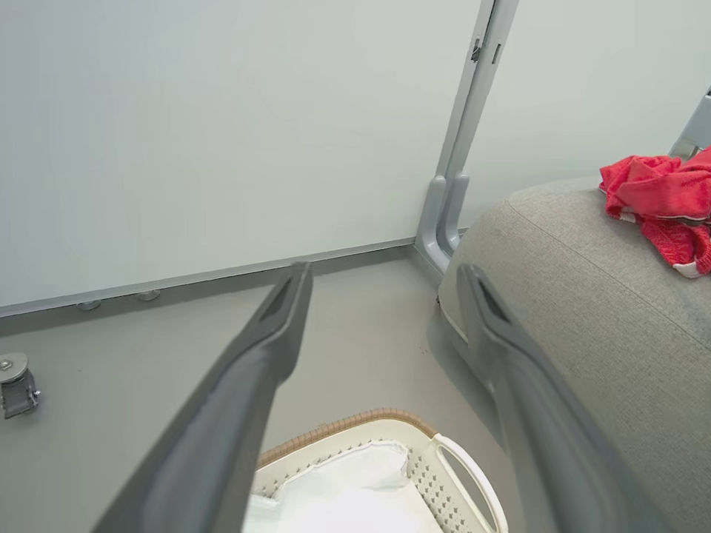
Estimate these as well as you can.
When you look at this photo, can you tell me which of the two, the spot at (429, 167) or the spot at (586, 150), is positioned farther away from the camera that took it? The spot at (586, 150).
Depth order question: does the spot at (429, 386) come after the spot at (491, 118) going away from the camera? No.
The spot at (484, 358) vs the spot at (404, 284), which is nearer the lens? The spot at (484, 358).
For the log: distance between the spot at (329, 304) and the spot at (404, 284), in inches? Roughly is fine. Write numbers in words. Eight inches.
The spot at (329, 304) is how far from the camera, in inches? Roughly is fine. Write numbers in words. Thirty inches.
